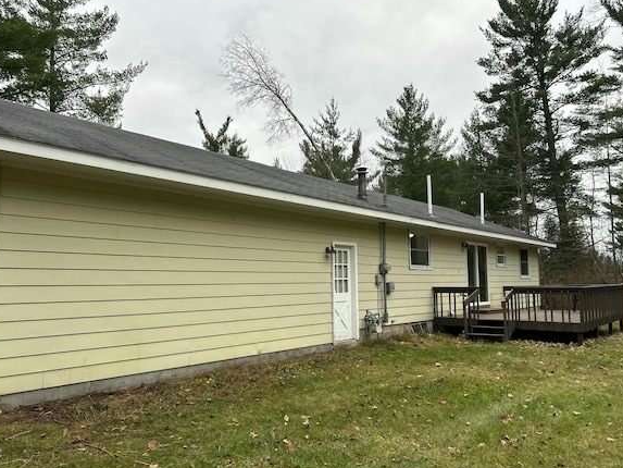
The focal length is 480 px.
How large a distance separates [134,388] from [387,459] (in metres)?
3.20

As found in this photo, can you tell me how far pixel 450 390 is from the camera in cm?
572

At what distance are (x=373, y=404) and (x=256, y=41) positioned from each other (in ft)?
65.6

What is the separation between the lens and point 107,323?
5.43 metres

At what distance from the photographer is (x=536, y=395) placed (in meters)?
5.53

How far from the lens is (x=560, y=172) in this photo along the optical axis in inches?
805

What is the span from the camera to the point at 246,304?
7.02m

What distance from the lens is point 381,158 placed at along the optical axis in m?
25.5

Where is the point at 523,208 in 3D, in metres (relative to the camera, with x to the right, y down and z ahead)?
(9.25, -1.12, 20.66)

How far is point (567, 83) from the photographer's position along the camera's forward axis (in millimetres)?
20220

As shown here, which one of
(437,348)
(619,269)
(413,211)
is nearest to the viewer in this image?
(437,348)

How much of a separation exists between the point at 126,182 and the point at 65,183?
68cm

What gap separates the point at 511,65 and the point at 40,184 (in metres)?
21.2

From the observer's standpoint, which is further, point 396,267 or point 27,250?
point 396,267

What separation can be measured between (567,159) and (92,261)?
20558mm

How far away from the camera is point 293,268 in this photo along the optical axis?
25.8 ft

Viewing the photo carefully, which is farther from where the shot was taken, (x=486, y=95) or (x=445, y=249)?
(x=486, y=95)

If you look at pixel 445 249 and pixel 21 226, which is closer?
pixel 21 226

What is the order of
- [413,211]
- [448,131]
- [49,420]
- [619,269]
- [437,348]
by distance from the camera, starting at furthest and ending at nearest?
[448,131] > [619,269] > [413,211] > [437,348] > [49,420]

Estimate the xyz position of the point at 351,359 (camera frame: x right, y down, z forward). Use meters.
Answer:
(0.64, 1.98, 7.52)

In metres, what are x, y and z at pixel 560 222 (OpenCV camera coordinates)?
(11.12, -0.51, 21.13)

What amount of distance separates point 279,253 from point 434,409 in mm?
3529

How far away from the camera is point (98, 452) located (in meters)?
3.66
